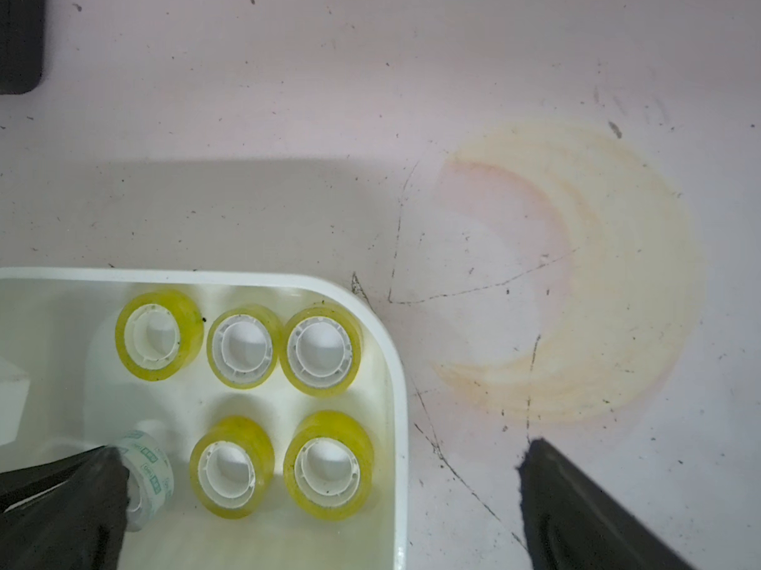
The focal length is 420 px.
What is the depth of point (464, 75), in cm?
23.5
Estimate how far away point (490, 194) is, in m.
0.232
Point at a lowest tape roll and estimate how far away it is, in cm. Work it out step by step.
Location: (331, 455)
Edges: (283, 463), (371, 467)
Apparent size = √((371 − 283)² + (467 − 463)²) = 88 px
Real size ≈ 4.8 cm
Distance from the camera = focal length × real size / apparent size = 420 × 4.8 / 88 = 22.9 cm
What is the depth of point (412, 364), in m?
0.239
